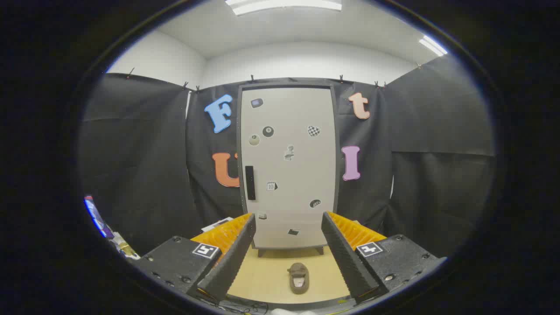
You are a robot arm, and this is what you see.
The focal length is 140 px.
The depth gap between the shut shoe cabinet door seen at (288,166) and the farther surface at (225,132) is 0.546 m.
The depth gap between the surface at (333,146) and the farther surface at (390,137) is 0.521 m.
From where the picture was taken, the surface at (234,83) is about 1.055 m away.
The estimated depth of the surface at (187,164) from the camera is 1.069 m.
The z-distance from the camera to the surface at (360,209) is 1.139 m.
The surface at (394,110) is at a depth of 0.933 m.
